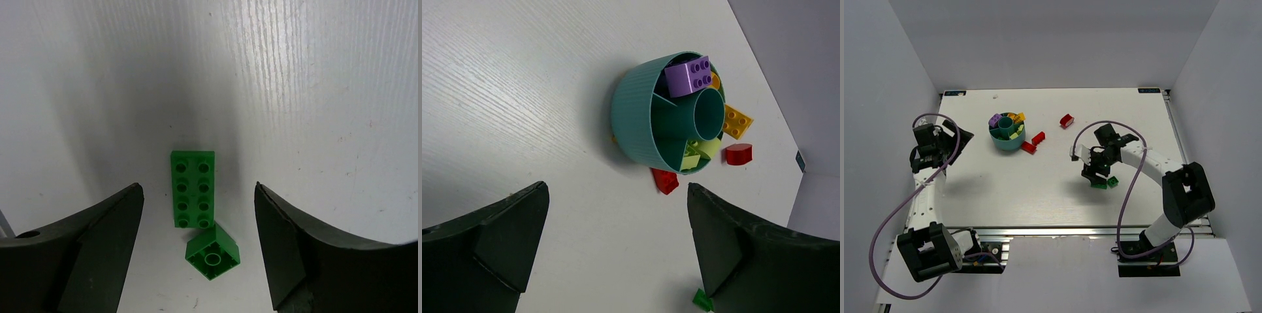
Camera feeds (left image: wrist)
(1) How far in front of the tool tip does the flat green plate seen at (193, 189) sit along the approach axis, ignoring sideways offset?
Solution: The flat green plate seen at (193, 189) is 2.2 cm ahead.
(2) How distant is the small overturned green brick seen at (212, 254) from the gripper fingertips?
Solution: Estimated at 7.7 cm.
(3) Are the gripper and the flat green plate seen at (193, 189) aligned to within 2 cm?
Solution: No
